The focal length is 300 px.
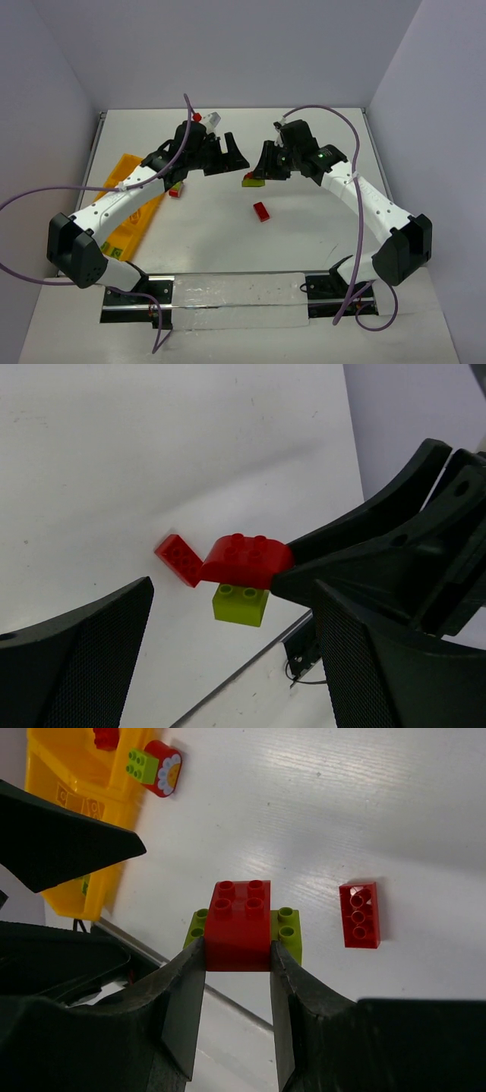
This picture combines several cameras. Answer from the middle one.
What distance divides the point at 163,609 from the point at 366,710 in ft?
1.036

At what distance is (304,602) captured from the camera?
0.595 ft

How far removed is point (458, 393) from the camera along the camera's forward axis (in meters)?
0.491

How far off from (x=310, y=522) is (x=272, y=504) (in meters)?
0.103

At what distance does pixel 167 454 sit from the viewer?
358 mm

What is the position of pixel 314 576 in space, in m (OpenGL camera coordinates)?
(0.042, -0.017, -0.170)

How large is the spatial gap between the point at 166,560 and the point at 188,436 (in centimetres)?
16.0

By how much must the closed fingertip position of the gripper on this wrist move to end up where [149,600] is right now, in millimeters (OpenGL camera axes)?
(-40, -9, 2)

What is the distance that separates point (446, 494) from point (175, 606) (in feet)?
1.040

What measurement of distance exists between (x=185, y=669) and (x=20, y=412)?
1.098 feet

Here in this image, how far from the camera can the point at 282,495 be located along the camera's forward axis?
491 mm

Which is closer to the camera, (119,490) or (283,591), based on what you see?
(283,591)

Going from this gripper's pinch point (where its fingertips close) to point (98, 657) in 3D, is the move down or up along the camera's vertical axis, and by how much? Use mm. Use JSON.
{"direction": "down", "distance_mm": 18}

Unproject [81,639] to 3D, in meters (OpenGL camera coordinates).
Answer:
(-0.046, -0.026, -0.085)

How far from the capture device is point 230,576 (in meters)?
0.191

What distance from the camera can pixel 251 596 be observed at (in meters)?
0.185

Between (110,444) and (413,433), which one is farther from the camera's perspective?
(413,433)

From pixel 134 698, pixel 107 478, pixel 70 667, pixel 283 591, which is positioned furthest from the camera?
pixel 134 698

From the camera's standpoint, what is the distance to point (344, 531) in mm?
195

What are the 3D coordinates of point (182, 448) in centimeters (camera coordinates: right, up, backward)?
(-7.5, 12.5, -37.0)

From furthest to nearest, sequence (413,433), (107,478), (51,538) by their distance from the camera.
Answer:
1. (413,433)
2. (107,478)
3. (51,538)

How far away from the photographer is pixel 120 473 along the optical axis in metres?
0.325

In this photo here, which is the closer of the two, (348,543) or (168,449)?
(348,543)

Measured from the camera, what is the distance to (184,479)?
0.375 m

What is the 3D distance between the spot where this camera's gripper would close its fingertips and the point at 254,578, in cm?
4.0

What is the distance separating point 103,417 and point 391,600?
319 millimetres

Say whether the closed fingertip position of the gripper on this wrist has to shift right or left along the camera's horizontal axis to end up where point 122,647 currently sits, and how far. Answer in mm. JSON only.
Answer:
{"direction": "left", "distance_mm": 40}
